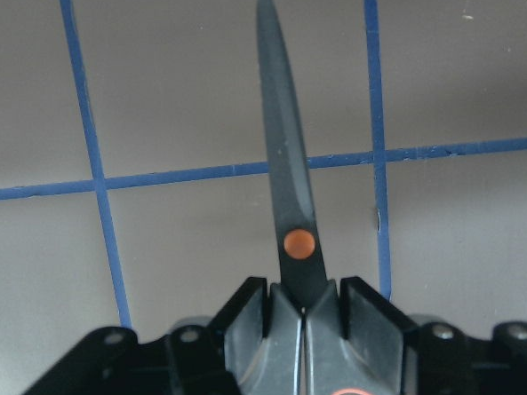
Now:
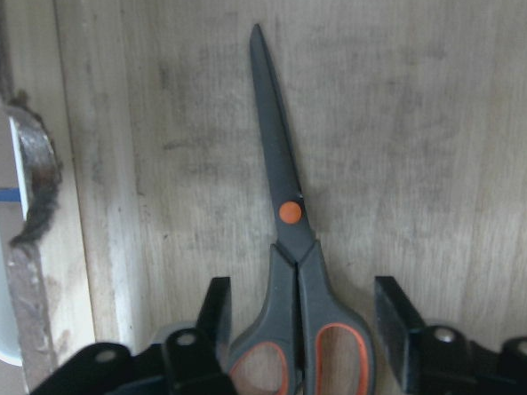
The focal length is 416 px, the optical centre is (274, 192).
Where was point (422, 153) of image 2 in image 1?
out of view
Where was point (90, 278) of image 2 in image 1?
out of view
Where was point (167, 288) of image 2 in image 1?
out of view
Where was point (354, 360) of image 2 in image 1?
out of view
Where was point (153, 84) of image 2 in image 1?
out of view
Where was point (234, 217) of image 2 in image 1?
out of view
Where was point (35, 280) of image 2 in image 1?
out of view
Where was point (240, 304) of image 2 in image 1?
out of view
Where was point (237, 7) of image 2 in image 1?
out of view
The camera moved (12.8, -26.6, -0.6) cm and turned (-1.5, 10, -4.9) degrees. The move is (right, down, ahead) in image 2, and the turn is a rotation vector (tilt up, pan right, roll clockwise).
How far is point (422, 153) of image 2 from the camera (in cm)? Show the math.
In image 1: out of view, so can't triangulate
Depth: about 18.6 cm
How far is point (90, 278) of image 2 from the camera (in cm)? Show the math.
In image 1: out of view, so can't triangulate
Depth: about 15.5 cm
